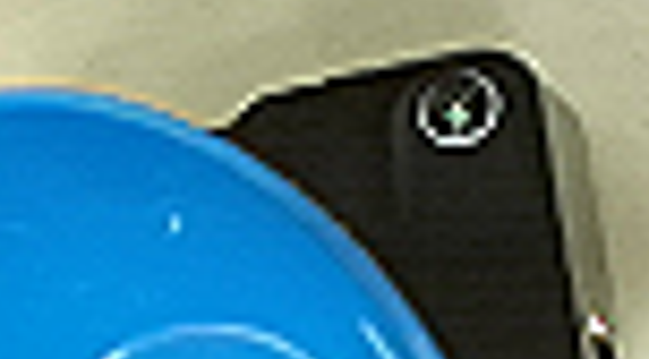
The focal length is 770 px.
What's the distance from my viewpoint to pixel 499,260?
46.0 centimetres
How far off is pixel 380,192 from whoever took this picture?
51.4 centimetres
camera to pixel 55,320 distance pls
17.8 centimetres
